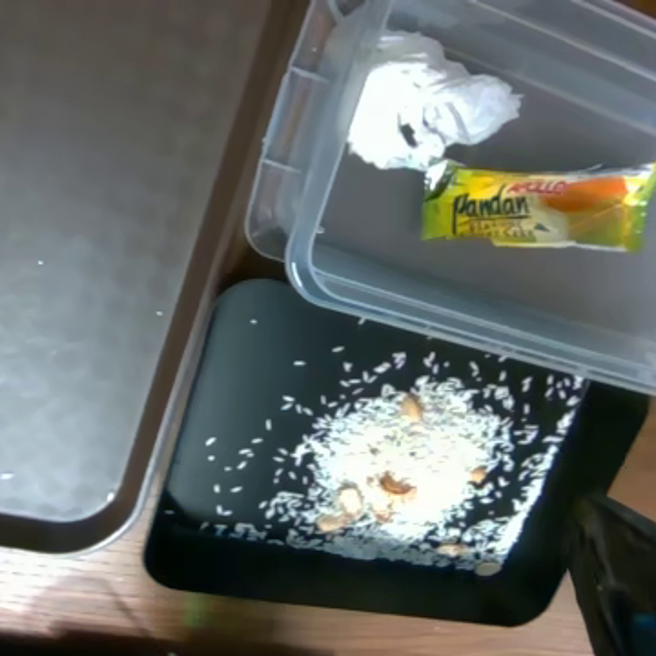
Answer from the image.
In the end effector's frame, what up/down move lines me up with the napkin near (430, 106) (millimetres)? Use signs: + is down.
-51
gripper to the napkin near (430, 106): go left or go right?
right
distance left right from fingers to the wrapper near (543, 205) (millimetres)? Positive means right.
146
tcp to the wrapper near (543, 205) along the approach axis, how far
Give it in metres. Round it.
0.24
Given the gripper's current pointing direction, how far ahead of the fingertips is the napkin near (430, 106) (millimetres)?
211
